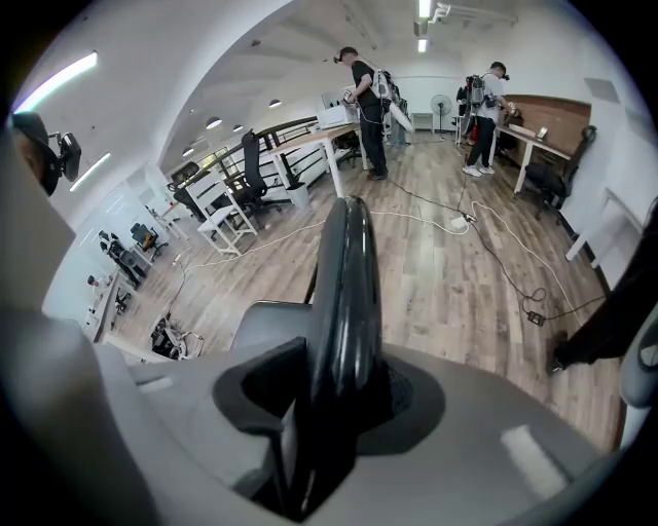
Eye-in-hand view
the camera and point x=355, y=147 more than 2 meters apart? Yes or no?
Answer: yes
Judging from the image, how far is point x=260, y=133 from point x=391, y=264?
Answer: about 2.16 meters
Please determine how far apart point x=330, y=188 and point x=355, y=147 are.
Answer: about 1.46 meters
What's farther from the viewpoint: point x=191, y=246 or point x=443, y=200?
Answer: point x=191, y=246
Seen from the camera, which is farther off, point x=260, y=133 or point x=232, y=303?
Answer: point x=260, y=133
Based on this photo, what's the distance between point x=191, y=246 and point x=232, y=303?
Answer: about 2.29 meters
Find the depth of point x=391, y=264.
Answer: about 1.03 meters
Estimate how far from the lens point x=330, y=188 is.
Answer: about 2.12 meters
